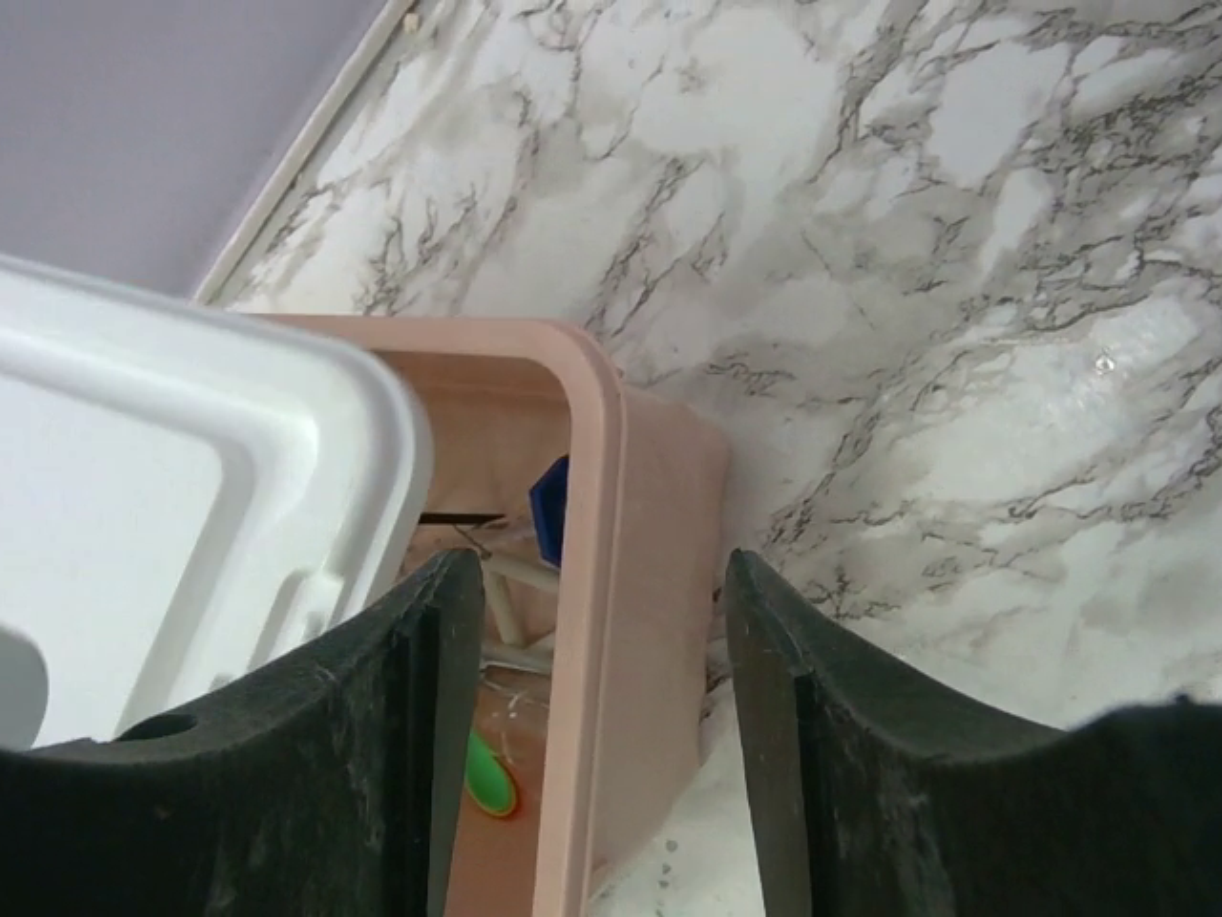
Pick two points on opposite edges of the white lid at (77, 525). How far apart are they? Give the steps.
Physical size ≈ 9.4 cm
Endpoints: (44, 659), (136, 292)
Size in pixels = √((136 - 44)² + (659 - 292)²) = 378 px
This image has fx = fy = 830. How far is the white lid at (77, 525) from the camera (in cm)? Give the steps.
Distance from the camera = focal length · physical size / size in pixels = 830 · 9.4 / 378 = 20.6 cm
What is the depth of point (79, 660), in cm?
20.1
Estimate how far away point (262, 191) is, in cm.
53.0
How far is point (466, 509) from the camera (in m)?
0.43
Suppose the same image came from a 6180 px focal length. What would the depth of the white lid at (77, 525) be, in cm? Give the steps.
Distance from the camera = focal length · physical size / size in pixels = 6180 · 9.4 / 378 = 153.7 cm
